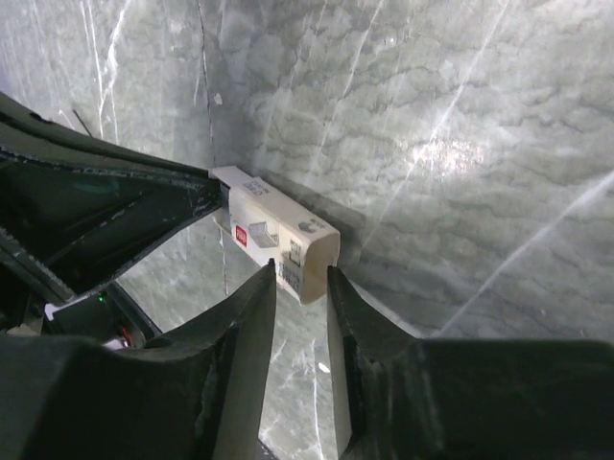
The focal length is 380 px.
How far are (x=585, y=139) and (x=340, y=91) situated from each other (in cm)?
7.3

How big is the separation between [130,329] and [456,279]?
419 mm

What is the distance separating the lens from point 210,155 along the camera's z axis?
7.87 inches

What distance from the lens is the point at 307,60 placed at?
0.132 m

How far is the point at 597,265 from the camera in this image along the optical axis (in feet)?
0.298

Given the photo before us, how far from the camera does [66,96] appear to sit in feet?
1.126

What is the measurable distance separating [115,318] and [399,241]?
43.4 centimetres

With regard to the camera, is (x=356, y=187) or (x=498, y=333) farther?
(x=356, y=187)

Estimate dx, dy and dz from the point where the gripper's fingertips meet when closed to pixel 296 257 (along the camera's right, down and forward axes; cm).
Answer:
(-0.1, -0.8, -0.9)

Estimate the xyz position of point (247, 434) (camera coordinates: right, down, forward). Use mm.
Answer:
(-16, 50, 90)

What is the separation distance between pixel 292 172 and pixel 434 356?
0.132 meters

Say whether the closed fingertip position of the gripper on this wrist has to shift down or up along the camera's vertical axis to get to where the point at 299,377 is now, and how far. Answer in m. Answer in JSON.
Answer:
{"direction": "down", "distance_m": 0.066}

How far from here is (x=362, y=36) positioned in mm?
114

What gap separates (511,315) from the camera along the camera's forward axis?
0.111 metres

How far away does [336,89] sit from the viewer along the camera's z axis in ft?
0.420

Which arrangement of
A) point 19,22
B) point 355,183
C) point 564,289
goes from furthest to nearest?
point 19,22
point 355,183
point 564,289

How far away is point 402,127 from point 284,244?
61 millimetres

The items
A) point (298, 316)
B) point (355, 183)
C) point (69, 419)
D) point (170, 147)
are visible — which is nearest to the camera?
point (69, 419)

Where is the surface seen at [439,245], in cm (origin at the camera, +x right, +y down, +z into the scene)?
(4.0, 0.6, 12.0)

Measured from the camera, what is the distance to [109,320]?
0.452 metres

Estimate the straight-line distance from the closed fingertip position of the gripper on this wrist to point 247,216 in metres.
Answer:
0.035

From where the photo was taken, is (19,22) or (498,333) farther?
(19,22)

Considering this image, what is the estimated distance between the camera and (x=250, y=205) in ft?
0.519

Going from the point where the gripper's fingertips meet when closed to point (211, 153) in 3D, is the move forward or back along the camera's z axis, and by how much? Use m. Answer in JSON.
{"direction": "forward", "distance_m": 0.050}

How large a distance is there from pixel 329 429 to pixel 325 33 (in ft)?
0.651

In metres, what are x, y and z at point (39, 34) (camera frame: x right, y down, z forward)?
(-0.247, -0.175, 0.337)

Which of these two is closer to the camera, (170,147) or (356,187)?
(356,187)
